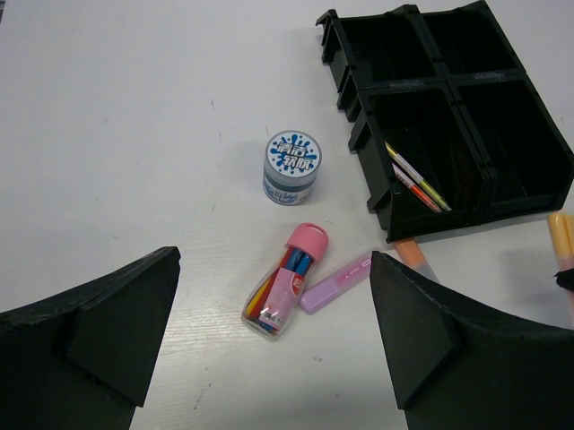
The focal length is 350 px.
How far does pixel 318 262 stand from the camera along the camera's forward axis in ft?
1.283

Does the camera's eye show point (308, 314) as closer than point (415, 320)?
No

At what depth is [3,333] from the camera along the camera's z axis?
6.0 cm

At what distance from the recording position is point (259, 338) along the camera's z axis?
1.249 feet

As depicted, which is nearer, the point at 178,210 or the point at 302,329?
the point at 302,329

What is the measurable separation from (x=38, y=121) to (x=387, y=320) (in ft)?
1.704

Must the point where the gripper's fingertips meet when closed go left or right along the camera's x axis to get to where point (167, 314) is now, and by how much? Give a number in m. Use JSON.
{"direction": "left", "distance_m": 0.041}

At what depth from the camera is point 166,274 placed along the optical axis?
0.135 metres

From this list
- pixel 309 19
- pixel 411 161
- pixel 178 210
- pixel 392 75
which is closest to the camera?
pixel 178 210

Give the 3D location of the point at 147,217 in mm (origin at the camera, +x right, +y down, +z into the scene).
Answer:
(-167, -1, 421)

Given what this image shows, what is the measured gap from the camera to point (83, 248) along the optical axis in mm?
401

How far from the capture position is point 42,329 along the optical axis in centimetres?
6.8

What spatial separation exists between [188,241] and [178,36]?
332 millimetres

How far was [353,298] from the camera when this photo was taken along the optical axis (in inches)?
15.97

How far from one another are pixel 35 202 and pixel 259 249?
0.274m

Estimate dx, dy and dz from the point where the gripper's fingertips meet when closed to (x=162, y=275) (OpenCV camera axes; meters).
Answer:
(-0.040, 0.005, -0.019)

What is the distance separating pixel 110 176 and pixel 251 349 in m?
0.273

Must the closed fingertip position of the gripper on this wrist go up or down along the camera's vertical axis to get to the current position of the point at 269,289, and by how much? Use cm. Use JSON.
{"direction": "down", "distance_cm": 5.6}

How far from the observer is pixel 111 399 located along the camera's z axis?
9.4 cm

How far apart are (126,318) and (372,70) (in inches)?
21.15

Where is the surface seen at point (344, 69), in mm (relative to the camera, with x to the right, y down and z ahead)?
(74, -190, 448)

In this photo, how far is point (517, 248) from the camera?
0.448 meters

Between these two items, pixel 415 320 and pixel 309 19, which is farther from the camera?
pixel 309 19

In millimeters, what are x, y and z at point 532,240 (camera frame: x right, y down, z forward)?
(319, 29, 454)

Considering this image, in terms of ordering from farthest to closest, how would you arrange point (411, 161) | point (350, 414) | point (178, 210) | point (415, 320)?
point (411, 161)
point (178, 210)
point (350, 414)
point (415, 320)

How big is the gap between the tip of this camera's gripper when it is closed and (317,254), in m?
0.239

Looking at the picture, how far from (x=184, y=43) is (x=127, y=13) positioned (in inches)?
4.22
